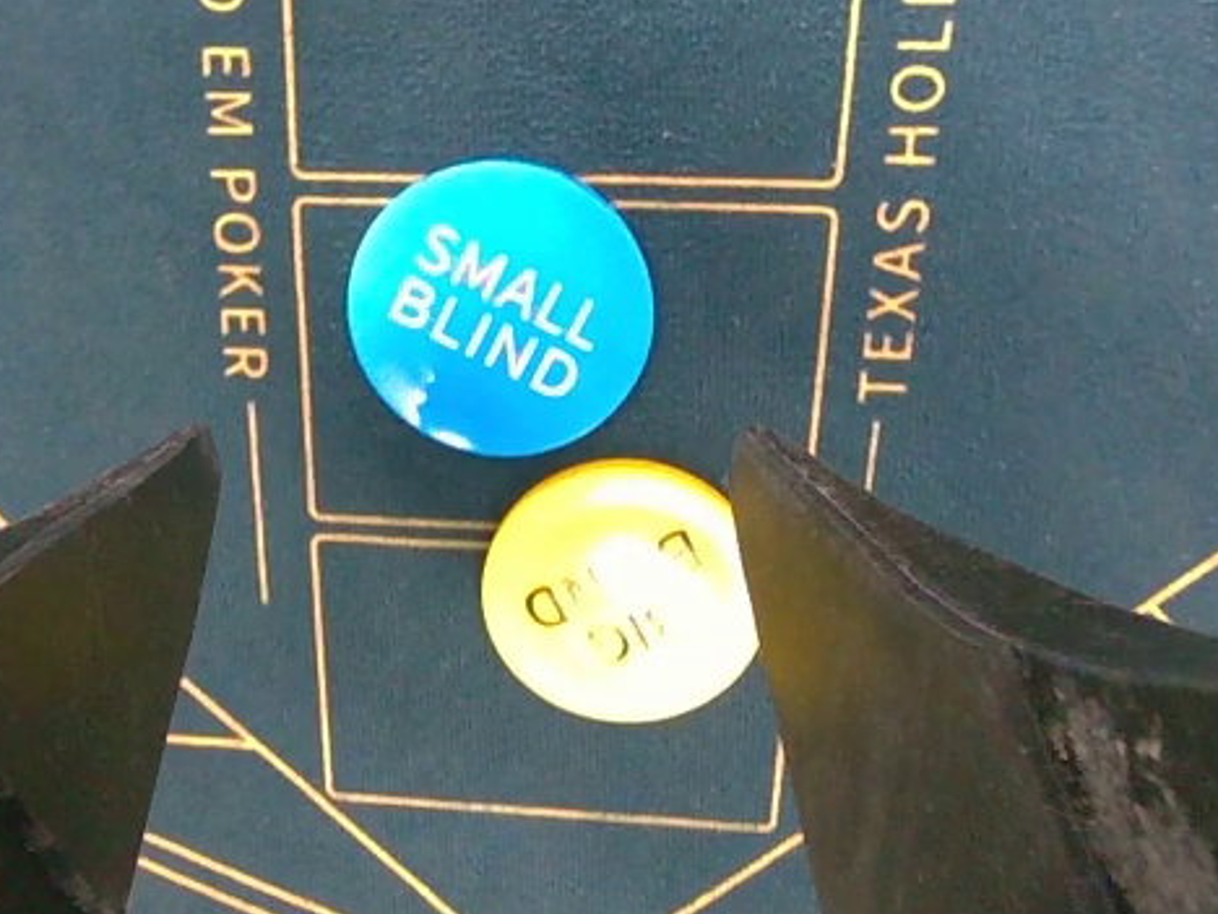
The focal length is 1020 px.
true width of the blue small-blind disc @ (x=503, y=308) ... 5 cm
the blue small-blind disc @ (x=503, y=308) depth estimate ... 17 cm
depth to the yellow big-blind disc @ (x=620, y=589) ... 18 cm
